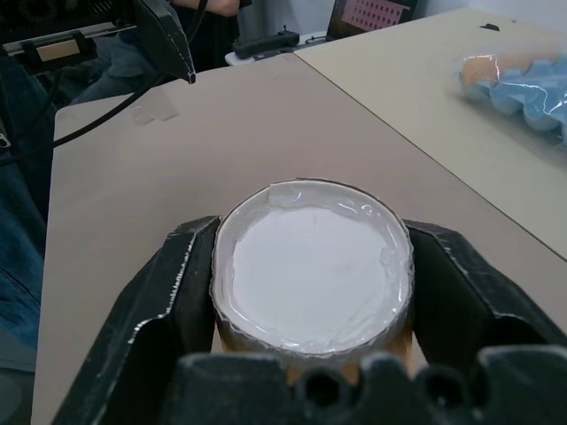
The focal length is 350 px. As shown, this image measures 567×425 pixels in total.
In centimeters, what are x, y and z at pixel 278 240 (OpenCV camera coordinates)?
(0.0, 0.7, 8.8)

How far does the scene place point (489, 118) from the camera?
0.415 metres

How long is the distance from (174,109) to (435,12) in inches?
25.24

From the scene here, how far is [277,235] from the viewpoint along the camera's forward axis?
89 mm

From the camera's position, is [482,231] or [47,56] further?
[482,231]

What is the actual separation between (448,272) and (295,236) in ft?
0.119

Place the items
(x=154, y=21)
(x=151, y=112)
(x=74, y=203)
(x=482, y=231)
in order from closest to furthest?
(x=154, y=21) < (x=482, y=231) < (x=74, y=203) < (x=151, y=112)

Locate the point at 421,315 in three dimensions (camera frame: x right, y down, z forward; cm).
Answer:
(3.2, 2.4, 7.8)

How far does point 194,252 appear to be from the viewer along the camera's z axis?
0.073 meters

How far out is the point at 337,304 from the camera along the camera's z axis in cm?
7.4

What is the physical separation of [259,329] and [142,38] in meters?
0.174

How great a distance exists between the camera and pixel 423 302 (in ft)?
0.254

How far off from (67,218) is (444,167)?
38.0cm

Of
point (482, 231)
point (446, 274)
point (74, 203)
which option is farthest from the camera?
point (74, 203)

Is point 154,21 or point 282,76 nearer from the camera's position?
point 154,21

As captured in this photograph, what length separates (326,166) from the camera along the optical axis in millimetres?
375

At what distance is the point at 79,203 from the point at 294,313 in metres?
0.348

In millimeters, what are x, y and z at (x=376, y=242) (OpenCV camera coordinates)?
(24, 8, 85)

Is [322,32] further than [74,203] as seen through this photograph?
Yes

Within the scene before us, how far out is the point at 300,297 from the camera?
77 mm

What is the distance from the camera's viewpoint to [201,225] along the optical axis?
3.38 inches

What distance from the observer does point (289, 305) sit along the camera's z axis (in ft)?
0.247

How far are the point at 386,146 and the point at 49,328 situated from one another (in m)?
0.360
